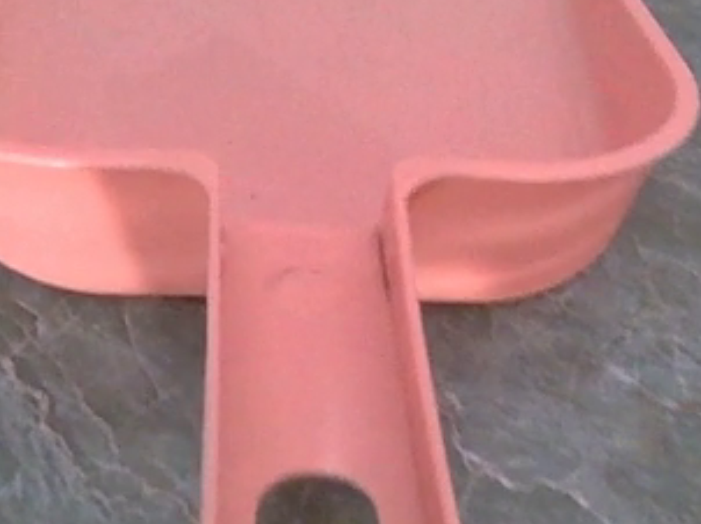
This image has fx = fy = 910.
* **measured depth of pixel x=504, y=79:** 20.1 centimeters
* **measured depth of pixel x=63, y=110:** 18.3 centimeters
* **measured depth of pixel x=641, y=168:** 13.8 centimeters
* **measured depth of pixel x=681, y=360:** 15.6 centimeters
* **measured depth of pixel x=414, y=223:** 13.7 centimeters
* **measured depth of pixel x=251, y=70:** 19.5 centimeters
